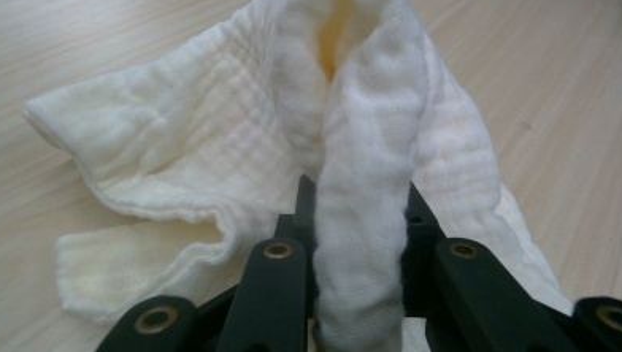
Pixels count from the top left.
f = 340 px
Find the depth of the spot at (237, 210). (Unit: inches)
around 4.1 inches

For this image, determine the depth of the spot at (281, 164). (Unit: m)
around 0.121 meters

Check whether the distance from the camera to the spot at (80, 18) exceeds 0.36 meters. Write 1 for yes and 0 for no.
0

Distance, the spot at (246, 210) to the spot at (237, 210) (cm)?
around 0.4 centimeters

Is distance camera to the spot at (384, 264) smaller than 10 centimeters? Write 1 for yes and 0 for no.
1

